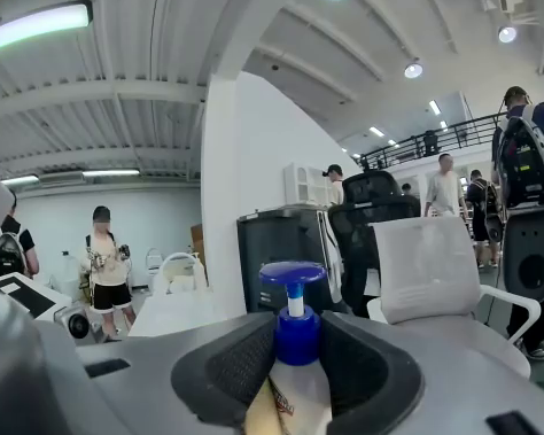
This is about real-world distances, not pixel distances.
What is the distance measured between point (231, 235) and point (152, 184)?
3.454m

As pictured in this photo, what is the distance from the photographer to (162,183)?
3.760 metres

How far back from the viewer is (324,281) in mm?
1153

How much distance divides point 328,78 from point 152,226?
6586 millimetres

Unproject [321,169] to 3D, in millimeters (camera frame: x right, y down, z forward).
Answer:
(901, -898, 3066)

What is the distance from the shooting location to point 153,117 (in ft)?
6.869

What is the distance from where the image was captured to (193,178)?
413.6 cm

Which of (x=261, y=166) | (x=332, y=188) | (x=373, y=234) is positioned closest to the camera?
(x=373, y=234)

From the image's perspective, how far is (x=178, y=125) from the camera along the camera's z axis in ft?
7.832

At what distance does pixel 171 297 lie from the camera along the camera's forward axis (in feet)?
3.569

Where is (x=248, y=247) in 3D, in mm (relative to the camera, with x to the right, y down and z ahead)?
(-181, 225, 1312)

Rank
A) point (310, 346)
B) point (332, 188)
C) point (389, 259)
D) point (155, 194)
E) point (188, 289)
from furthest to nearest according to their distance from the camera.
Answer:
1. point (155, 194)
2. point (332, 188)
3. point (188, 289)
4. point (389, 259)
5. point (310, 346)

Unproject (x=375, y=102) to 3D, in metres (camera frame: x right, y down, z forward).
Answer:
(3.472, -4.101, 4.848)

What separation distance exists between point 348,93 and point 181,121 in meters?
5.723

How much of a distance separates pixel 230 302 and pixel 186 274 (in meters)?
0.547

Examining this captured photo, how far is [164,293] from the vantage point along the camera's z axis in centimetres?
116.3

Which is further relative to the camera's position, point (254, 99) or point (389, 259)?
point (254, 99)

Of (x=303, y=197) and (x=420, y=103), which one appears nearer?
(x=303, y=197)

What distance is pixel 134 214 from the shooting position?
11.289ft

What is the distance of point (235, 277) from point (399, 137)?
7.217 metres

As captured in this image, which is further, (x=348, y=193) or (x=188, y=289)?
(x=188, y=289)

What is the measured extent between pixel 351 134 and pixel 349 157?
10.138 ft

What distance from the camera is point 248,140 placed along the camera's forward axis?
236.7 centimetres
